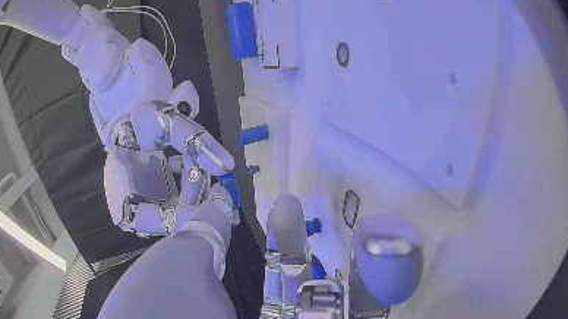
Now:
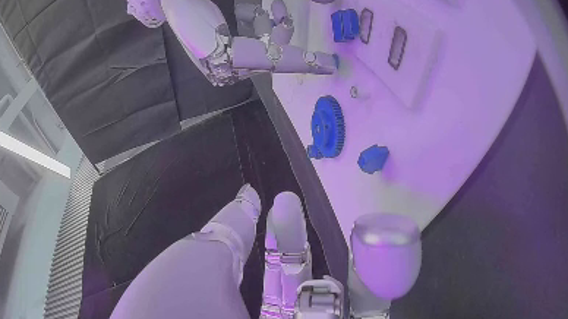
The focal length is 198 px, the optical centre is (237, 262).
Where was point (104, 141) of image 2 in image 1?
[100, 243]
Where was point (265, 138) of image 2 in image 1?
[254, 245]
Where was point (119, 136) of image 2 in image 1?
[114, 240]
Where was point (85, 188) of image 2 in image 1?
[79, 284]
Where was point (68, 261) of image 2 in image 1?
out of view
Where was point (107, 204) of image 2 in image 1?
[100, 305]
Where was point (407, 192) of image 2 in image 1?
out of view
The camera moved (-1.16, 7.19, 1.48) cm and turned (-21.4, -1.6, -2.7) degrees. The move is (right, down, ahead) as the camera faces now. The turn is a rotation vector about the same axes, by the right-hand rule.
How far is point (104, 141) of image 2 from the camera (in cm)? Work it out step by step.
Match in image 1: (100, 243)
Lens distortion: too large to triangulate
Depth by eye ≈ 108.9 cm
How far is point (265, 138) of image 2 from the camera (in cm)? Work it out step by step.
Match in image 1: (254, 245)
Lens distortion: too large to triangulate
Depth by eye ≈ 107.8 cm
